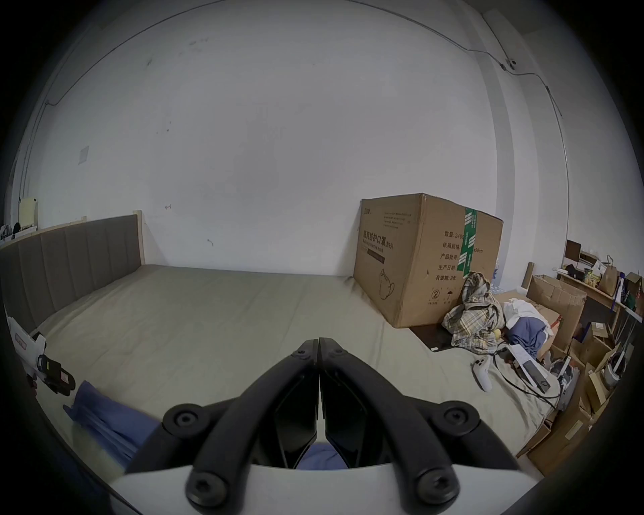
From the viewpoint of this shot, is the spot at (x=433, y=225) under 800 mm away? yep
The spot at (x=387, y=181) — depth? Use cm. The camera is 112.3 cm from the spot at (x=387, y=181).
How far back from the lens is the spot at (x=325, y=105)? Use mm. I'd say 946 mm.
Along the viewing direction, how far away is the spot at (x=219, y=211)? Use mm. It's roughly 1030 mm from the lens.
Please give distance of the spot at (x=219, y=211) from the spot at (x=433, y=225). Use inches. ~44.1 in
